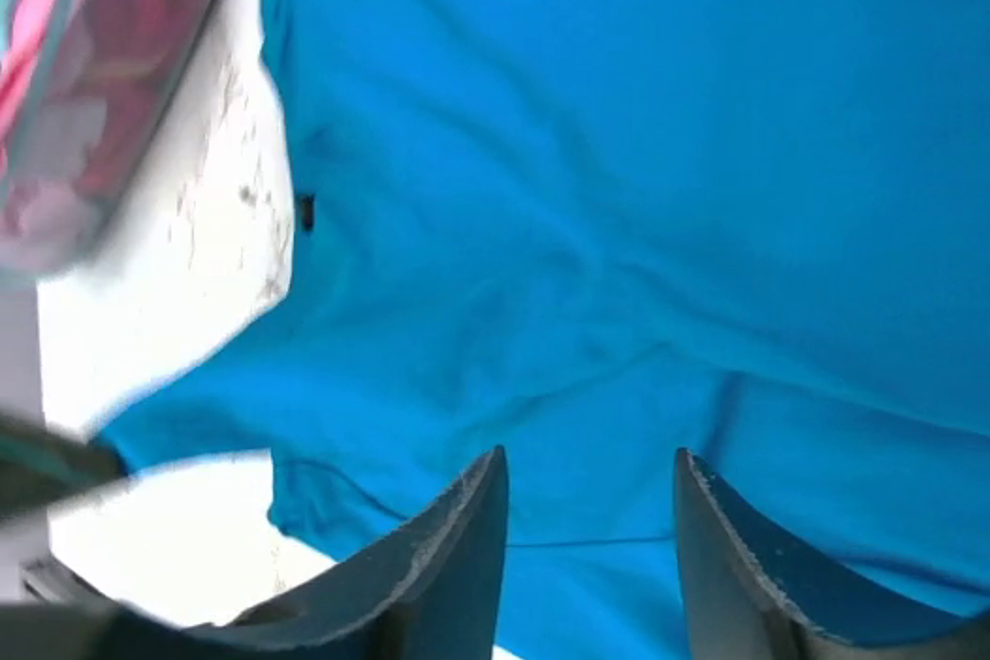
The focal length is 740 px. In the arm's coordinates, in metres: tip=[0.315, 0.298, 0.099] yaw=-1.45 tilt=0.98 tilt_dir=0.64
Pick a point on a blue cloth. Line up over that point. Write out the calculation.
Blue cloth: pixel (834, 217)
Where the gripper would land: (752, 426)
Error right in the image: about 0.023 m
Error up in the image: about 0.059 m
Image right, in the arm's axes = (cos(yaw), sin(yaw)) = (cos(-1.45), sin(-1.45)) = (0.121, -0.993)
Image up, in the arm's axes = (-sin(yaw), cos(yaw)) = (0.993, 0.121)
Move = error right * image right + error up * image up = 0.023 * (0.121, -0.993) + 0.059 * (0.993, 0.121) = (0.061, -0.016) m
Target = tip + move = (0.315, 0.298) + (0.061, -0.016) = (0.376, 0.282) m
Distance to move = sqrt(0.061^2 + (-0.016)^2) = 0.063 m
Lined up before moving (within 0.02 m)? 0.063 >= 0.02, so no
